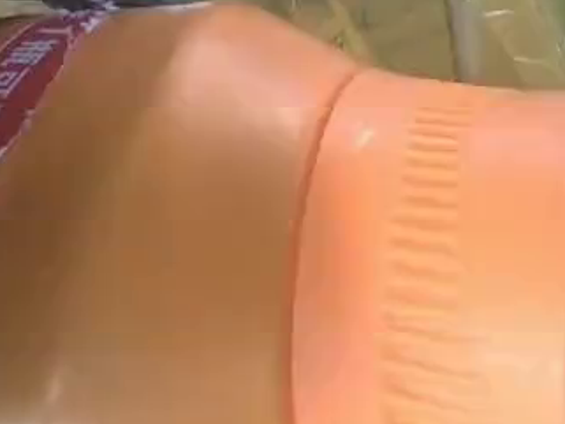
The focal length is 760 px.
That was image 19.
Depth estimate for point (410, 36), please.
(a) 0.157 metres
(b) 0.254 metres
a
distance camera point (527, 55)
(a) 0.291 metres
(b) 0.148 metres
b
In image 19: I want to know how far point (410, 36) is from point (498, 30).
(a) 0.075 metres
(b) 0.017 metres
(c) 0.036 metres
b
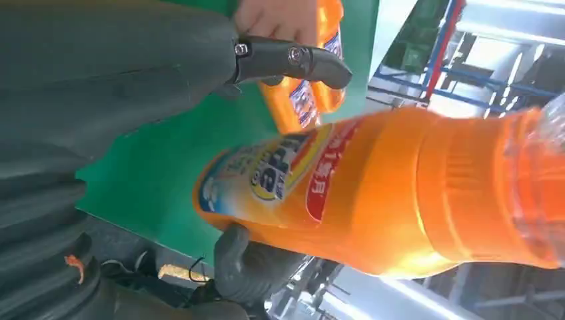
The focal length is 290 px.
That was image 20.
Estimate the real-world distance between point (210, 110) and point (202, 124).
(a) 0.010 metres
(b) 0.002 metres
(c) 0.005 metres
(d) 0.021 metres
d
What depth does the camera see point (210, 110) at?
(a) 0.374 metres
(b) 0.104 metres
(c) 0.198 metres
a
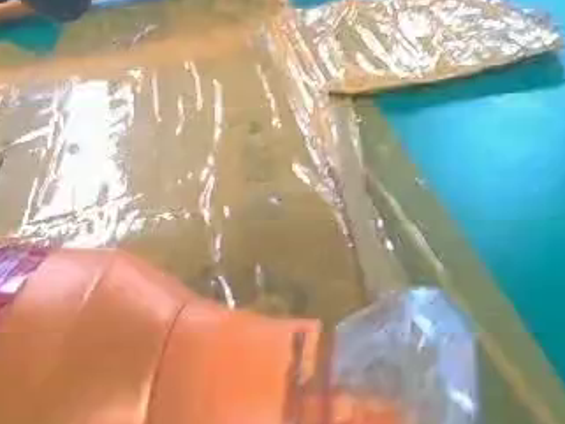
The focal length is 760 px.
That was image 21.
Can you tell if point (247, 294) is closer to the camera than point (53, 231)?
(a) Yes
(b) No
a
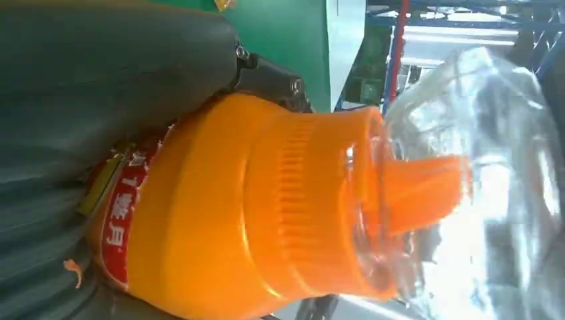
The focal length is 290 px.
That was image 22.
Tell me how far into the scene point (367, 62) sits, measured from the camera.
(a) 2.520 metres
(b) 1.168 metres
a
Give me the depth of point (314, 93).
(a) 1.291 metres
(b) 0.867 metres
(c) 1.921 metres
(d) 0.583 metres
b
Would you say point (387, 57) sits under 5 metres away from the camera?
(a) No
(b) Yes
b
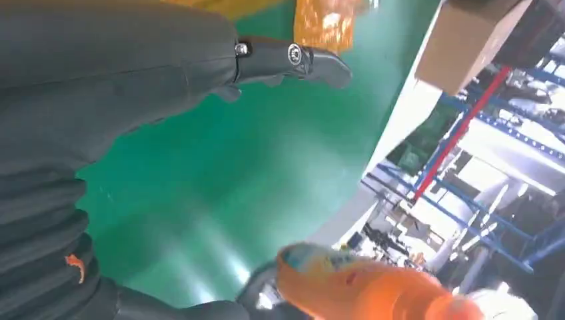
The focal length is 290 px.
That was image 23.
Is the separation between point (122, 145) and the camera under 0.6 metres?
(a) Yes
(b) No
a
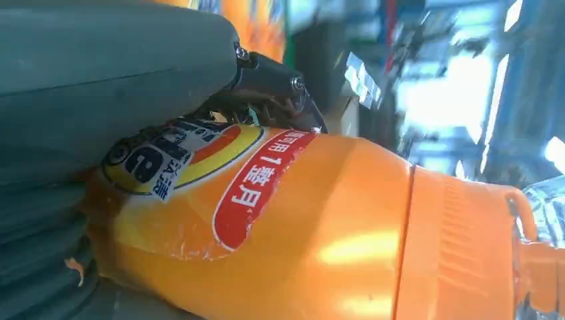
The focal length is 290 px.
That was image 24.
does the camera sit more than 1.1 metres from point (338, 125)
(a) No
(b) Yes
a
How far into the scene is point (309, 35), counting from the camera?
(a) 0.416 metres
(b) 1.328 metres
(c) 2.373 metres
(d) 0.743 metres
d
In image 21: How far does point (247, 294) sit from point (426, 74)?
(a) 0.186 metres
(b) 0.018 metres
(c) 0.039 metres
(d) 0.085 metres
a
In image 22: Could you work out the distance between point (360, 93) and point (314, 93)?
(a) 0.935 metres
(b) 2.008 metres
b
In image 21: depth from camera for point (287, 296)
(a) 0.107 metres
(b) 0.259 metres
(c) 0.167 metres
b
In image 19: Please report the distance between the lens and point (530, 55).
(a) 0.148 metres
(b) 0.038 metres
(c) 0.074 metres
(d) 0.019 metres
a
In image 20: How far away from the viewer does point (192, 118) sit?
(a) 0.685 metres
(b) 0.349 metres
b
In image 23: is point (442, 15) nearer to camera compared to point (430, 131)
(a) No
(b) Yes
b
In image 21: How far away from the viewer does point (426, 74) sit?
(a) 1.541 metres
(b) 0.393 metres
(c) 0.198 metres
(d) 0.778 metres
b
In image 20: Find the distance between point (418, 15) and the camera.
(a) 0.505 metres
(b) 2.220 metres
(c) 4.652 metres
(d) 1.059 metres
b
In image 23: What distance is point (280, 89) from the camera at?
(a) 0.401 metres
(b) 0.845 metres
a
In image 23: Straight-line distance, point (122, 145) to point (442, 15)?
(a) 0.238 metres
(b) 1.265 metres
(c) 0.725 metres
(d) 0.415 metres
c
